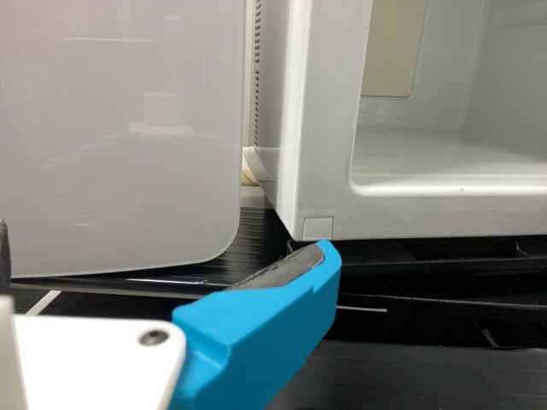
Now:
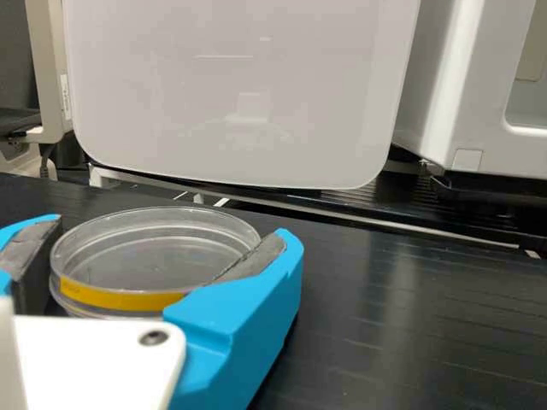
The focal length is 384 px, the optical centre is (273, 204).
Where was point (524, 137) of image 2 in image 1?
[374, 198]
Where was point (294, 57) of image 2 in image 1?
[99, 122]
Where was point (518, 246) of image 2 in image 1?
[386, 310]
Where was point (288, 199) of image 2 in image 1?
[128, 285]
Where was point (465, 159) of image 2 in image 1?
[315, 228]
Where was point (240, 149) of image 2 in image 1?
[54, 235]
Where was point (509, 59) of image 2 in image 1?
[345, 117]
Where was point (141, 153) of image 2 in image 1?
out of view
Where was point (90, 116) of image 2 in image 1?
out of view
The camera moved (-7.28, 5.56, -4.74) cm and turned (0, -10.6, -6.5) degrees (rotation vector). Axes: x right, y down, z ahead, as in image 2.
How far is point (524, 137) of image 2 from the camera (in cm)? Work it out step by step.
Same point in image 1: (374, 198)
Lens distortion: small
With the camera's turn undone = (374, 198) rotated by (0, 10.6, 6.5) degrees = (455, 214)
Shift in y = 214 − 137 = 77 px
Pixels from centre = 214 − 204 = 10 px
Depth = (focal length × move down − pixels from centre × move ahead) ÷ shift = (384 × 5.56 − 10 × (-4.74)) ÷ 77 = (2135.04 − (-47.4)) ÷ 77 = 2182.44 ÷ 77 = 28.3 cm
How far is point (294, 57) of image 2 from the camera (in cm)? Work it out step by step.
Same point in image 1: (99, 122)
Lens distortion: small
With the camera's turn undone = (99, 122) rotated by (0, 10.6, 6.5) degrees = (188, 113)
Shift in x = 188 − 294 = -106 px
Pixels from centre = 188 − 273 = -85 px
Depth = (focal length × move right − pixels from centre × move ahead) ÷ shift = (384 × (-7.28) − (-85) × (-4.74)) ÷ (-106) = (-2795.52 − 402.9) ÷ (-106) = -3198.42 ÷ (-106) = 30.2 cm
